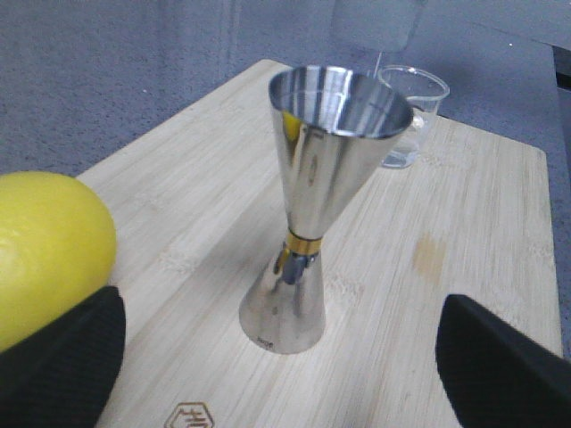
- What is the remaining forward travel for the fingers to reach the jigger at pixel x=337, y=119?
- 67mm
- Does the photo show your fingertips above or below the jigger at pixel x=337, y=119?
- below
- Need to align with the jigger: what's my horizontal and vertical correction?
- 21mm right; 41mm up
